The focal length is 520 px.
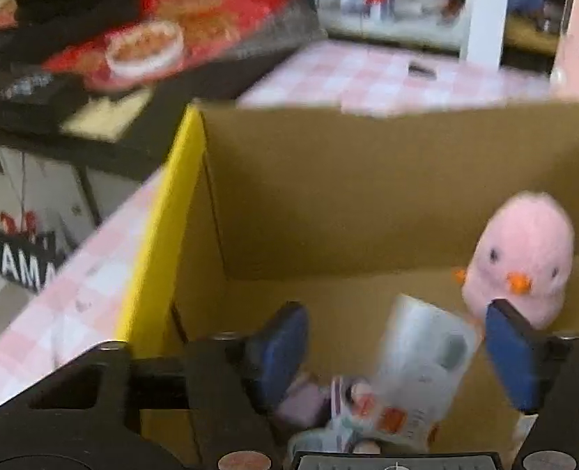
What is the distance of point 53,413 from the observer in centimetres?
7.5

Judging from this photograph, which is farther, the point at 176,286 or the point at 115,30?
the point at 115,30

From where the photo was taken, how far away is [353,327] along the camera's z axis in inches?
11.30

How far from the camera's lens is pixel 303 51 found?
1.952 ft

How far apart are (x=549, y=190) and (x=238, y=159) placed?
0.568 feet

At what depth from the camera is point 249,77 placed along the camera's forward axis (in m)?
0.523

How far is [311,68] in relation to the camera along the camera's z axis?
1.832ft

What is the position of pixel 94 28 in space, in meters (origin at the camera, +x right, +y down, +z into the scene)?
(-0.243, -0.234, 0.556)

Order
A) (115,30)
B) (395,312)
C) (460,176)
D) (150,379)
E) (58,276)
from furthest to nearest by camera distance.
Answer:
(115,30) > (58,276) > (395,312) > (460,176) > (150,379)

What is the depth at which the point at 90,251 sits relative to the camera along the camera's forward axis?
350 millimetres

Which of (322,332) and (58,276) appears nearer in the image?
(322,332)

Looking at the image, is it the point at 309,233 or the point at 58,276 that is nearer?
the point at 309,233

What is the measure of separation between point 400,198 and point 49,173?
42.59 inches

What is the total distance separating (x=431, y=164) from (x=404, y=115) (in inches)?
1.29

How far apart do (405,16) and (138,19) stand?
366 mm

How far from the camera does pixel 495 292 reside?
0.228m

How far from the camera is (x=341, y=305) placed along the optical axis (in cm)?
30.0

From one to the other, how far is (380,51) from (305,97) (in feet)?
0.494

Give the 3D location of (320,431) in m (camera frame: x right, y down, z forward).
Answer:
(0.010, 0.078, 0.198)

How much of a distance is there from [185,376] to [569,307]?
10.34 inches

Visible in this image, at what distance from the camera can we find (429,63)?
1.832ft

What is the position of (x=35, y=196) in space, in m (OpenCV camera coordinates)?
(-0.657, -0.081, 1.218)

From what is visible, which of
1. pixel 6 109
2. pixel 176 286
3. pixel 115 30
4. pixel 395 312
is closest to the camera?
pixel 176 286
